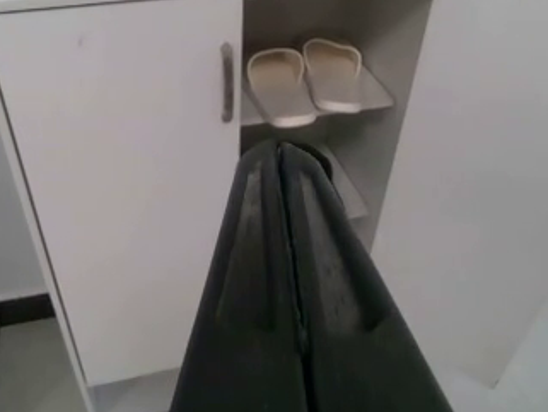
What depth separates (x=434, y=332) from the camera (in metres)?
0.900

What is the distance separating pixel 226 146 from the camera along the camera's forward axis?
630mm

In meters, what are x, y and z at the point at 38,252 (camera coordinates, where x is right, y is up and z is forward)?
(-0.279, -0.055, 0.641)

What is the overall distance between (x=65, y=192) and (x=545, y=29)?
0.540m

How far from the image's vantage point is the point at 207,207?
2.230ft

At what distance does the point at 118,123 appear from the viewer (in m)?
0.571

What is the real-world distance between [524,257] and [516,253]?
0.011 metres

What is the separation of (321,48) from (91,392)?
65.3 cm

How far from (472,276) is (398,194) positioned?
0.157 metres

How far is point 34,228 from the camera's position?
0.614m

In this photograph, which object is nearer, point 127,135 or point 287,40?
point 127,135

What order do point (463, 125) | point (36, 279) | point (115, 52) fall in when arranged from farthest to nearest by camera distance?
point (36, 279) → point (463, 125) → point (115, 52)

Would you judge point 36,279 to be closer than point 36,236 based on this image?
No

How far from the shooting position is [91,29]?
1.650ft

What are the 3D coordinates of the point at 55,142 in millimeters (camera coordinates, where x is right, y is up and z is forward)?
(-226, 65, 558)

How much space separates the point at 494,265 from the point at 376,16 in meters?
0.374

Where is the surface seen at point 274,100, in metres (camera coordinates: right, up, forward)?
(-0.001, 0.136, 0.711)

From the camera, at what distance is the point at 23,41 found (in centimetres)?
48.9

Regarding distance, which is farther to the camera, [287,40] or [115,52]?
[287,40]

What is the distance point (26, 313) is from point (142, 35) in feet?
2.477

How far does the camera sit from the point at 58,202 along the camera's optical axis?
60.6 cm

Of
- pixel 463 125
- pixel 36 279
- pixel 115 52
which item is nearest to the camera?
pixel 115 52

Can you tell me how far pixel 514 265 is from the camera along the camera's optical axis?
772 millimetres
